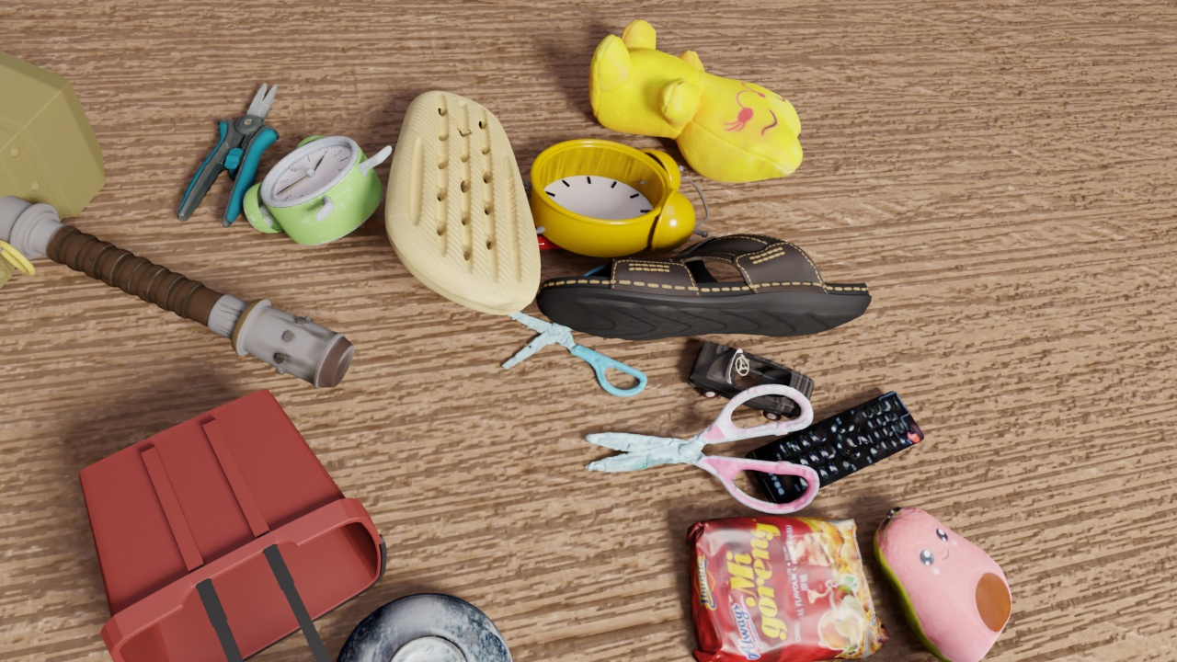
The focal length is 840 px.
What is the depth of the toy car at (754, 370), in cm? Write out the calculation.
Edges: (697, 356), (811, 396)
True size across the line of sight ≈ 9.3 cm
Apparent size = √((811 - 697)² + (396 - 356)²) = 121 px
Depth = focal length · true size / apparent size = 840 · 9.3 / 121 = 64.6 cm
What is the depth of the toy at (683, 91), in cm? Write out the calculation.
Edges: (593, 54), (798, 167)
True size across the line of sight ≈ 20.3 cm
Apparent size = √((798 - 593)² + (167 - 54)²) = 234 px
Depth = focal length · true size / apparent size = 840 · 20.3 / 234 = 72.9 cm
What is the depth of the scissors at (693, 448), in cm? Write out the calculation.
Edges: (587, 468), (812, 468)
True size across the line of sight ≈ 16.5 cm
Apparent size = 812 - 587 = 225 px
Depth = focal length · true size / apparent size = 840 · 16.5 / 225 = 61.6 cm
